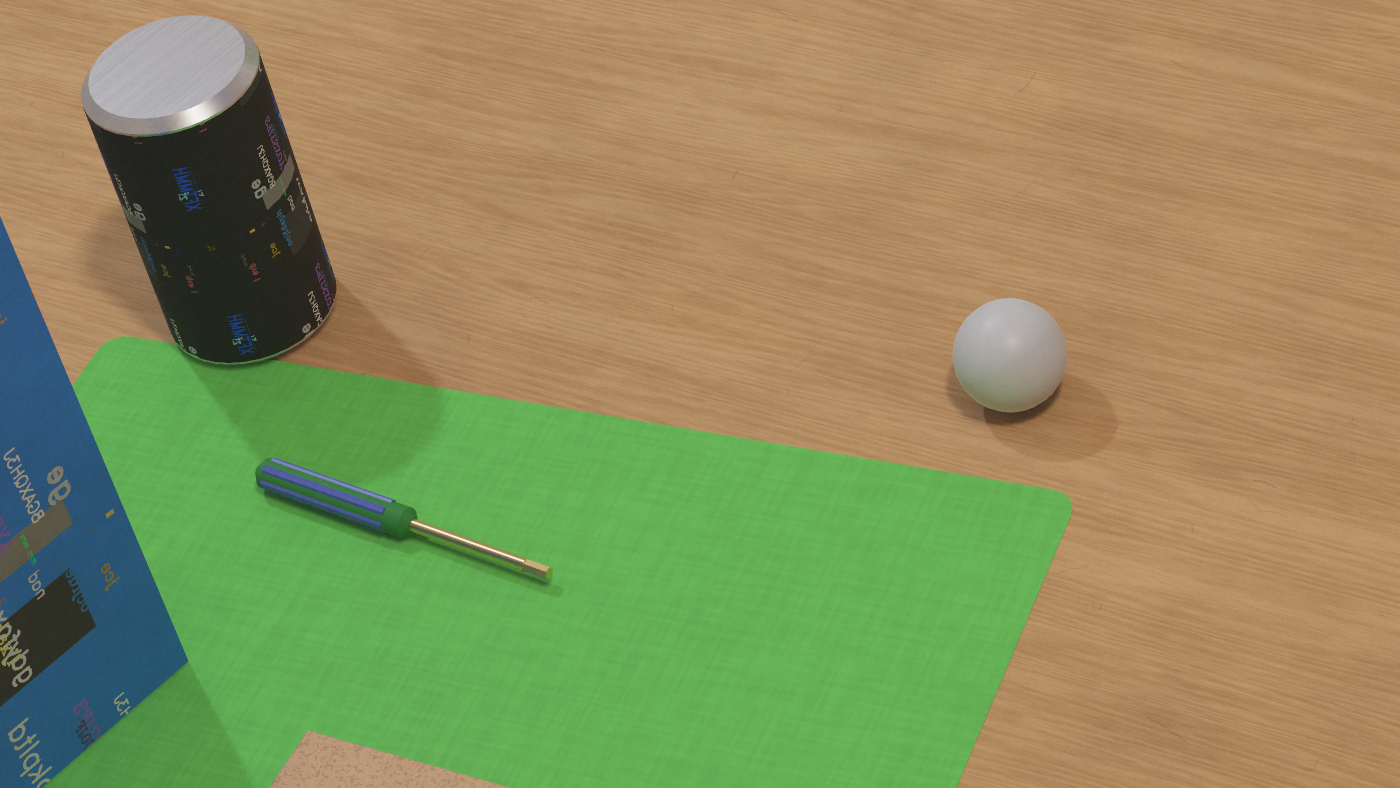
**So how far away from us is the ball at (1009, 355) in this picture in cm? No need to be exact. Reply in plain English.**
It's about 115 cm away.

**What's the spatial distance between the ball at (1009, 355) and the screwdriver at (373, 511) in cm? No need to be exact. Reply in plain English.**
My estimate is 23 cm.

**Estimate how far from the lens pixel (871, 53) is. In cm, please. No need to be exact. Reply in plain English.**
I'd say 133 cm.

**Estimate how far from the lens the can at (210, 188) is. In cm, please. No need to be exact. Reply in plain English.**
The camera is 120 cm from the can at (210, 188).

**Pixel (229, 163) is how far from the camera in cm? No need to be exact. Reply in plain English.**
Somewhere near 120 cm.

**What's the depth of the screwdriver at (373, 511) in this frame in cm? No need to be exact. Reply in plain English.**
The depth is 118 cm.

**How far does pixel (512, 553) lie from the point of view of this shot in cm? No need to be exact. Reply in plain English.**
Around 116 cm.

